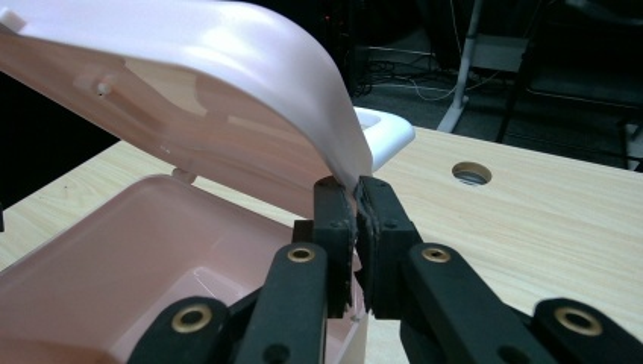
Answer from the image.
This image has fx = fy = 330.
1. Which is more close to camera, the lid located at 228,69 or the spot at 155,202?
The lid located at 228,69
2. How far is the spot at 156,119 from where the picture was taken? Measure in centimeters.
22 centimeters
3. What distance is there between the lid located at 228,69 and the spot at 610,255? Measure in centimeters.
41 centimeters
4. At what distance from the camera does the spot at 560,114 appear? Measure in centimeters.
162 centimeters
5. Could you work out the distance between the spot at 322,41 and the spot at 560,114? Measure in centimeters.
125 centimeters
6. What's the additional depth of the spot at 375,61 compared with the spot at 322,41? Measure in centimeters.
49 centimeters
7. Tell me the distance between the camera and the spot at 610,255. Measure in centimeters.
33 centimeters
